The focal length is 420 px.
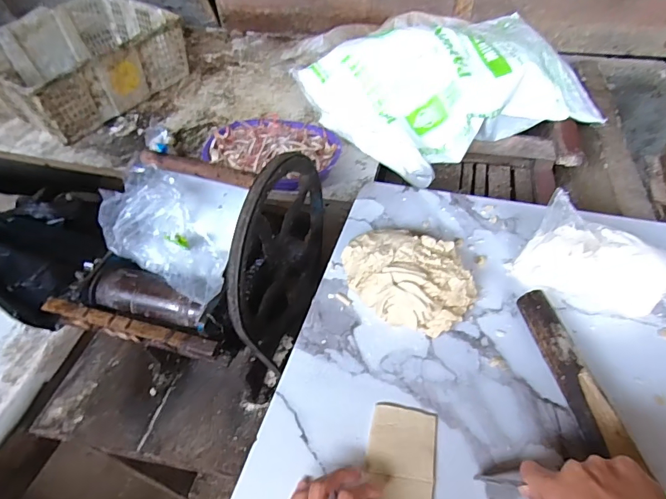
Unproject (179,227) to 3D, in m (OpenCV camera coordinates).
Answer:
(-0.198, -0.028, 0.587)

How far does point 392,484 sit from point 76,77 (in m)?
1.15

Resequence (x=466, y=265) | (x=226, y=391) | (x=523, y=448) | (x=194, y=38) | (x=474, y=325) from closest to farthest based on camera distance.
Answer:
(x=523, y=448)
(x=474, y=325)
(x=466, y=265)
(x=226, y=391)
(x=194, y=38)

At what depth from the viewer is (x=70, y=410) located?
70.8 cm

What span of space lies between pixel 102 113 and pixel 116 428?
33.32 inches

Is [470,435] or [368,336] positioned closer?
[470,435]

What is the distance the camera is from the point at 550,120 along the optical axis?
982mm

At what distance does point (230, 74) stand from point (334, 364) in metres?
1.15

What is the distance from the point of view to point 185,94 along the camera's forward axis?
128.9 cm

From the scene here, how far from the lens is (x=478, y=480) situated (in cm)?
37.5

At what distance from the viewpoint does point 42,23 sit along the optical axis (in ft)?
4.14

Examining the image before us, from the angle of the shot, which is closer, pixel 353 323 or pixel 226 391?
pixel 353 323

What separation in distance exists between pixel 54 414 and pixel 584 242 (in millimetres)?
798

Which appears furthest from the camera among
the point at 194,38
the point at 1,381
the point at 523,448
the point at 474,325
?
the point at 194,38

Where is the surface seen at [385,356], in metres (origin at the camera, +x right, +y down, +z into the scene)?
(0.062, 0.120, 0.473)

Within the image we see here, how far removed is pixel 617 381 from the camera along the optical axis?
43.1 centimetres

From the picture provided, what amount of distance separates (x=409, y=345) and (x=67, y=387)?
583 mm

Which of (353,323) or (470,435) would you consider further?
(353,323)

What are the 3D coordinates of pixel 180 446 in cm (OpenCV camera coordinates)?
(-21.9, 29.1, 65.2)

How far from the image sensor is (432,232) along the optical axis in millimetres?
590

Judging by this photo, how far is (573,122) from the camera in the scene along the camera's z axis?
96.7 centimetres

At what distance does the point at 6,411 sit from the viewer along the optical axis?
74.5 centimetres

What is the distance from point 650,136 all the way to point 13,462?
6.385 ft
